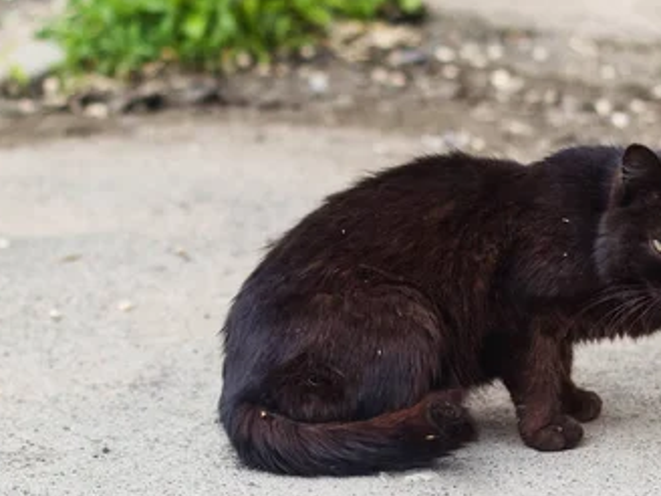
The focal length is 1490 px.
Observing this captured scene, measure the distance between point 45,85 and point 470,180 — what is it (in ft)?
12.5

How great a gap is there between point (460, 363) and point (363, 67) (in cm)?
353

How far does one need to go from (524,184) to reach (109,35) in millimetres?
3758

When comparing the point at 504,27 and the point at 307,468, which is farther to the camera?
the point at 504,27

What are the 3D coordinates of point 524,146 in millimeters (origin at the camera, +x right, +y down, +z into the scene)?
(793, -415, 6058)

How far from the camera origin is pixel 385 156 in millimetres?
5975

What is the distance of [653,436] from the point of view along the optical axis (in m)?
3.65

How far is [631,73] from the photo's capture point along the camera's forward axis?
6.58 metres

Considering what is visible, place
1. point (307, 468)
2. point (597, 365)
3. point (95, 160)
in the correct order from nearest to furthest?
point (307, 468) → point (597, 365) → point (95, 160)

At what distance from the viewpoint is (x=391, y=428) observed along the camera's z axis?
3349 millimetres

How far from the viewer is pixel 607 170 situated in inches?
142

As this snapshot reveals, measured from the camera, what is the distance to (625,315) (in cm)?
352

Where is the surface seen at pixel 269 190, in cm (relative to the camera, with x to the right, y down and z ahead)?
(-23, -22, 570)

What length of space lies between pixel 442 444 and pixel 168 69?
398cm

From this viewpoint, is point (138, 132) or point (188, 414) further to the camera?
point (138, 132)

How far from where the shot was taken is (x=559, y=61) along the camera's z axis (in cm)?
678

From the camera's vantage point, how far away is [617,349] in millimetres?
4318

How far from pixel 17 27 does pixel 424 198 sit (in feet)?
15.0

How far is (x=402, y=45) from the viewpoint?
7.10 metres

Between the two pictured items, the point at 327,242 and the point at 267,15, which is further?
the point at 267,15

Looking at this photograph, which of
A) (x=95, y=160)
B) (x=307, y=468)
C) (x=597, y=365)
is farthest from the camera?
(x=95, y=160)

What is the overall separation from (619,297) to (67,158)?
130 inches

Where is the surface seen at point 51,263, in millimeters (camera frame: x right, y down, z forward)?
(-947, 52, 5097)
